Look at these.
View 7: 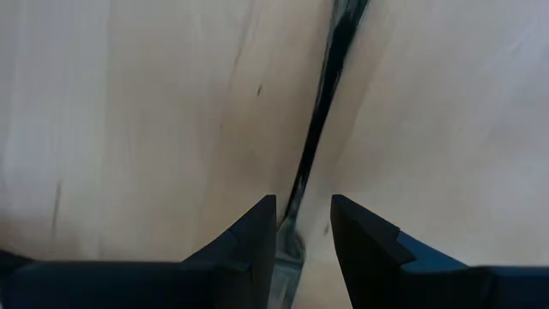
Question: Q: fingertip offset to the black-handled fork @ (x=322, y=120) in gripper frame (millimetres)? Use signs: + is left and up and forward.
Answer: (-7, +33, +7)

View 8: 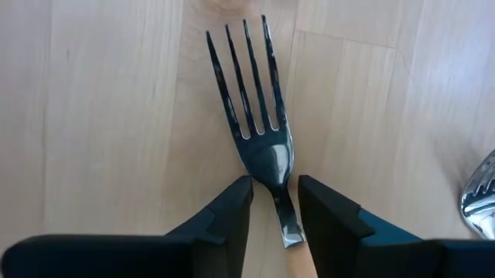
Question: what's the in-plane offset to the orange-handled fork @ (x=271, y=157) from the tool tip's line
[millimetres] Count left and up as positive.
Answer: (+2, +15)

